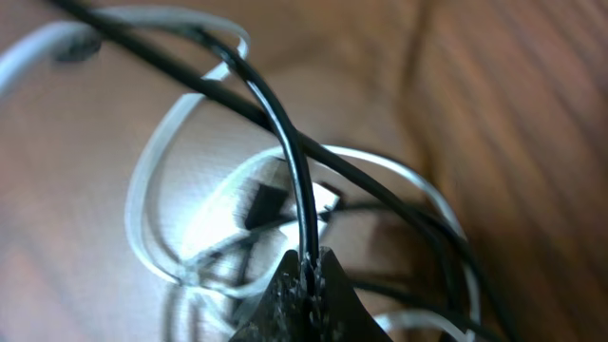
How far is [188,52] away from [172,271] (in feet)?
0.36

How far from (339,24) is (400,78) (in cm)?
3.6

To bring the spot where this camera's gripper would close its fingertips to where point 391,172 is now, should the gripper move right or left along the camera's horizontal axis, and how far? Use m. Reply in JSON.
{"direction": "right", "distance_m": 0.037}

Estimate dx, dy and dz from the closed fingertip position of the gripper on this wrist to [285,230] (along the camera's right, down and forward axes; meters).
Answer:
(-0.007, -0.008, 0.042)

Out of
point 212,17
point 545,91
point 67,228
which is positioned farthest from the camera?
point 67,228

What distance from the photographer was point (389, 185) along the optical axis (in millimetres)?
125

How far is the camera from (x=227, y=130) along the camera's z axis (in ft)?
0.48

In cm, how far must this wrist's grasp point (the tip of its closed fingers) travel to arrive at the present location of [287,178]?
5.3

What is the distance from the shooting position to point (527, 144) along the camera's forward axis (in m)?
0.11

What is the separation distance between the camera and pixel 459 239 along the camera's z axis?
116 mm

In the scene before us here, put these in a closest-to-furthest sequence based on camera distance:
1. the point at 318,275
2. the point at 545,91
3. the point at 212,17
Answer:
1. the point at 318,275
2. the point at 545,91
3. the point at 212,17

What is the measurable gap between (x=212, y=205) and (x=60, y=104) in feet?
0.38

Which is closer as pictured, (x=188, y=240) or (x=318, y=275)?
(x=318, y=275)

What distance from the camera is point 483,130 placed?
0.381 feet

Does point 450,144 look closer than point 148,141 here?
Yes

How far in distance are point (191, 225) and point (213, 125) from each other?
5.0 cm

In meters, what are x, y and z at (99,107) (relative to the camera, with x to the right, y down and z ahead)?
(-0.111, -0.034, 0.169)

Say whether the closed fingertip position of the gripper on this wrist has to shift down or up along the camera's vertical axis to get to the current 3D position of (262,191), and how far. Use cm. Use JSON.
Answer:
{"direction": "up", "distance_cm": 2.5}

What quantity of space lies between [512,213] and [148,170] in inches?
6.44

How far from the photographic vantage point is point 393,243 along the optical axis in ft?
0.41

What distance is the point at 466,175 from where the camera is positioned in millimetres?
117

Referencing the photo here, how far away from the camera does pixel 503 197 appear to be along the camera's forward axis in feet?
0.37

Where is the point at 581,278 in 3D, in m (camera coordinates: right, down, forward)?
(0.098, 0.038, 0.106)

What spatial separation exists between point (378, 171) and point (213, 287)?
0.09 metres

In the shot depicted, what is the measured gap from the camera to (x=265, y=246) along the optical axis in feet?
0.46

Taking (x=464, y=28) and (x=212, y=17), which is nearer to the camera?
(x=464, y=28)

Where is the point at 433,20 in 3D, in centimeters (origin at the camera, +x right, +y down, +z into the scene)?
(5.3, -5.9, 12.2)
